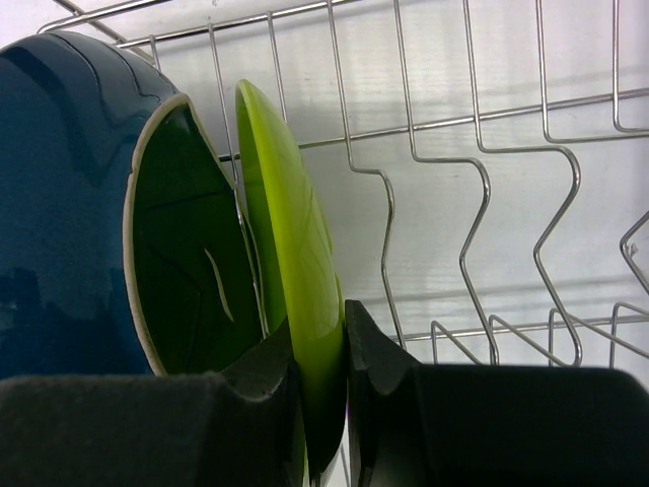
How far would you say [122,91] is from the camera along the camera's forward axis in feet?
0.414

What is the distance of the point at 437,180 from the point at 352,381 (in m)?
0.157

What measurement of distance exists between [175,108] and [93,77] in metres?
0.028

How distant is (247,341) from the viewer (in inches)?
7.00

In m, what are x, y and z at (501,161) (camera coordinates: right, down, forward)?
(0.091, -0.045, 0.210)

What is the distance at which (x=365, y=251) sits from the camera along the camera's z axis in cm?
23.1

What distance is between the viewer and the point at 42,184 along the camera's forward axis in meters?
0.103

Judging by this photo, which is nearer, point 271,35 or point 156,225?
point 156,225

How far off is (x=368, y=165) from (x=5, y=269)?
0.546 feet

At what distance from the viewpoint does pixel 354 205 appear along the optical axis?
22.5 centimetres

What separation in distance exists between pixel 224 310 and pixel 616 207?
0.671 ft

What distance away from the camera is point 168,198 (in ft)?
0.451

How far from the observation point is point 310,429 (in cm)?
9.1

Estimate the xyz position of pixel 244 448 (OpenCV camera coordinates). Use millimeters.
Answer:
(-10, 25, 48)

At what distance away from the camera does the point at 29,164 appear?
10.3 cm

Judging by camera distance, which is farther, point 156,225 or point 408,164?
point 408,164

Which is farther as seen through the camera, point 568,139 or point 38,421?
point 568,139

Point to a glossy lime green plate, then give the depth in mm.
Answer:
(289,254), 96 mm

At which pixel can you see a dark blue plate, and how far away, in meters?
(61, 203), 0.104 meters
